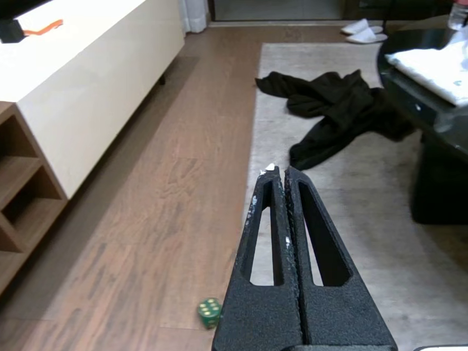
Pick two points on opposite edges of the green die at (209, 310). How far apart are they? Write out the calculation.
Physical span ≈ 6.5 cm
Endpoints: (209, 297), (209, 329)
Apparent span = 329 − 297 = 32 px
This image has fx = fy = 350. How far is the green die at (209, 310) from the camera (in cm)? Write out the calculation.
Depth = focal length × physical span ÷ apparent span = 350 × 6.5 ÷ 32 = 71.1 cm
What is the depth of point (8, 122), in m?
0.74
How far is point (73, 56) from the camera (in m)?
0.89
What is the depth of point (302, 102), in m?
1.38
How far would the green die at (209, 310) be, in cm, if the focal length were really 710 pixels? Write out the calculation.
Depth = focal length × physical span ÷ apparent span = 710 × 6.5 ÷ 32 = 144.2 cm
